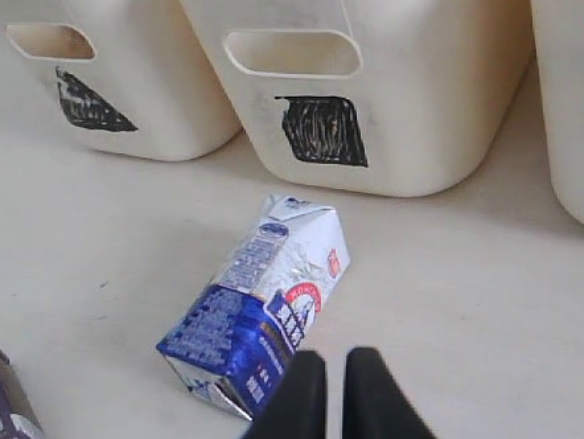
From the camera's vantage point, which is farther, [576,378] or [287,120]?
[287,120]

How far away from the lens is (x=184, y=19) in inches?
16.23

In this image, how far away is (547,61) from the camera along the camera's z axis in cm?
27.6

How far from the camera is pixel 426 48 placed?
30.4 cm

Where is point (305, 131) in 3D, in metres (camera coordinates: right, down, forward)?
(0.008, -0.050, 0.369)

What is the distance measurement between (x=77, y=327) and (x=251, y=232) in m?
0.135

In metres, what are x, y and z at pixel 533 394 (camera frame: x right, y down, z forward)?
(0.103, 0.075, 0.273)

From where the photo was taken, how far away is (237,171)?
0.462 m

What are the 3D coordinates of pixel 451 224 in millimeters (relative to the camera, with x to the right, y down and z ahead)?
(90, 3, 362)

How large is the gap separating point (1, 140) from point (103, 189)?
169 millimetres

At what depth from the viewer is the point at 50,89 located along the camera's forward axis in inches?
19.01

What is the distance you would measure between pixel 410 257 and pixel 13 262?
275mm

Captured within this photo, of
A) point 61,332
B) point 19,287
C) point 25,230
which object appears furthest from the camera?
point 25,230

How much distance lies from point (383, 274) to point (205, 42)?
16.0 centimetres

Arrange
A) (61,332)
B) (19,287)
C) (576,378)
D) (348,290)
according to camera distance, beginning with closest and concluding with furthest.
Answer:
(576,378) → (348,290) → (61,332) → (19,287)

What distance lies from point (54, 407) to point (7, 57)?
1.734 feet

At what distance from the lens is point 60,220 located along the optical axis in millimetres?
482

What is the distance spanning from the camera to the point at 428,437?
8.5cm

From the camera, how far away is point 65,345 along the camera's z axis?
384 millimetres

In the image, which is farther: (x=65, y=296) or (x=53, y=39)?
(x=53, y=39)

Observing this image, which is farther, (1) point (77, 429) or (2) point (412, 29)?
(1) point (77, 429)

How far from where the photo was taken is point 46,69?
465mm

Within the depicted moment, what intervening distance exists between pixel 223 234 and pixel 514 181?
0.180 metres
